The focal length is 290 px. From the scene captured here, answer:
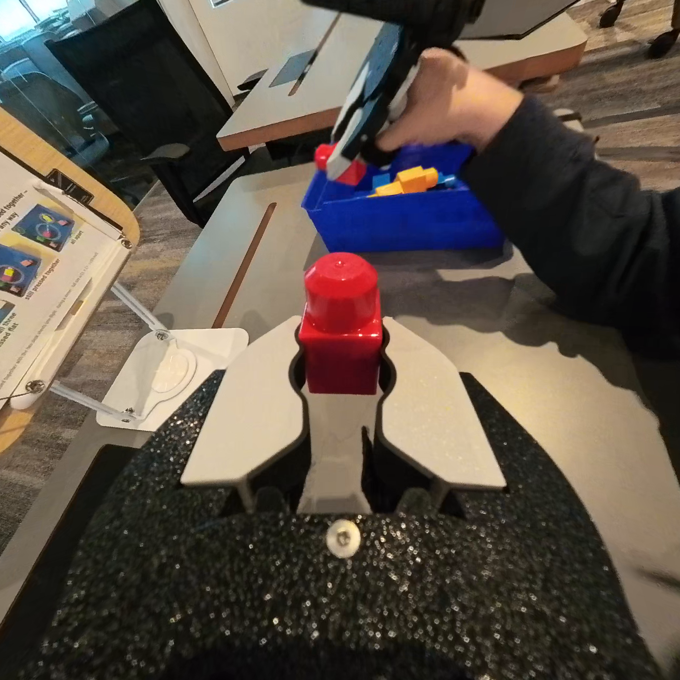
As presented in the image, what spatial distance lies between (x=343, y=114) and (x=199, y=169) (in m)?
1.202

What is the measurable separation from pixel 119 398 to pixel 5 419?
8.06 inches

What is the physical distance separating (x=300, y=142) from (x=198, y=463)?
822 mm

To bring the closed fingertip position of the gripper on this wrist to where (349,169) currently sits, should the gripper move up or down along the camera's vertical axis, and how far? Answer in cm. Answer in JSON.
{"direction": "up", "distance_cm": 17.9}

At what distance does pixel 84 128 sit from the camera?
257.9cm

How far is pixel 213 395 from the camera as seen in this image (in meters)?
0.084

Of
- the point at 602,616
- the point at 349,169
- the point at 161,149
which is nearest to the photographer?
the point at 602,616

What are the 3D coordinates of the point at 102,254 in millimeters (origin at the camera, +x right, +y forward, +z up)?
(-280, 336, 100)

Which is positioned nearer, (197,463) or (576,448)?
(197,463)

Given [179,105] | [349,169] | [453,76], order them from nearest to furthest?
[453,76] < [349,169] < [179,105]

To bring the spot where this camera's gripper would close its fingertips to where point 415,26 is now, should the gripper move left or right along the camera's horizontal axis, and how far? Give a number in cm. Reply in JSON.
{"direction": "right", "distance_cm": 5.4}

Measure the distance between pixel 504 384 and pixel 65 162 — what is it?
562mm

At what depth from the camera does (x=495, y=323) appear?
347mm

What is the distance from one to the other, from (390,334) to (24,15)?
5894mm

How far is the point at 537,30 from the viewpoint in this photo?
1.796 ft

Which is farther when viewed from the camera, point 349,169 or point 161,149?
point 161,149

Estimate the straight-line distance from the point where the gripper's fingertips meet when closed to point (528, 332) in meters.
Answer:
0.285

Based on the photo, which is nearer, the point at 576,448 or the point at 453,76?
the point at 453,76

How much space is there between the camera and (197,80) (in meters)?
1.185

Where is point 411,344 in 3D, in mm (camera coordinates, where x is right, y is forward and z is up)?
(27, 107, -2)

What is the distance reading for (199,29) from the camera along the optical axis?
306.2cm

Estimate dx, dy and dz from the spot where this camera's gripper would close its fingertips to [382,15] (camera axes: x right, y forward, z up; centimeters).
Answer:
(2.9, 5.5, 21.8)

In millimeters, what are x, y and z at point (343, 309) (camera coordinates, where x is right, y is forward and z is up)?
(1, 98, 10)

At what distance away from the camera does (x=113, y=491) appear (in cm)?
6.0

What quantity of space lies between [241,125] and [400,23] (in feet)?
2.108

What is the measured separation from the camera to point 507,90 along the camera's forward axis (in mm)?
238

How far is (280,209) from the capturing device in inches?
24.43
